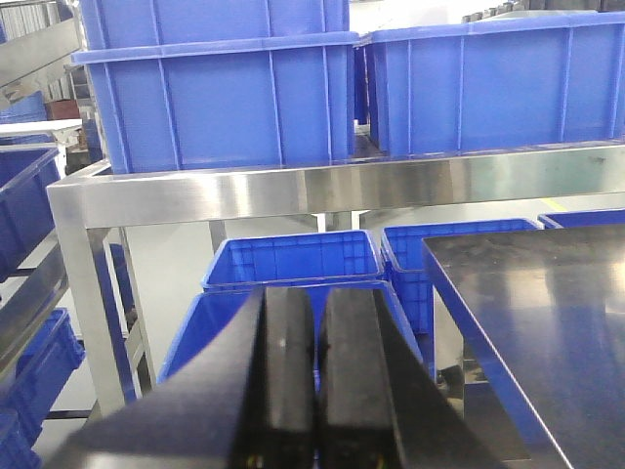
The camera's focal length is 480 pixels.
If I'm looking through this camera, how far away is pixel [517, 51]? A rough figure will do. 61 centimeters
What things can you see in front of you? I can see blue plastic bins, metal tables or shelves, and the dark fingers of my gripper.
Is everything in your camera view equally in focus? No, the gripper fingers up close are blurry, while the bins and metal surfaces beyond them look sharper.
For this photo, is pixel [502, 400] or pixel [119, 353] closer to the camera? pixel [502, 400]
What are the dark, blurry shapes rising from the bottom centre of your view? Your gripper's fingers
Using depth, how far is pixel [577, 82] from the desk near [527, 313]? A rough figure will do. 36 centimeters
Say whether the desk near [527, 313] sits closer to the lens than pixel [338, 350] does. Answer yes or no. no
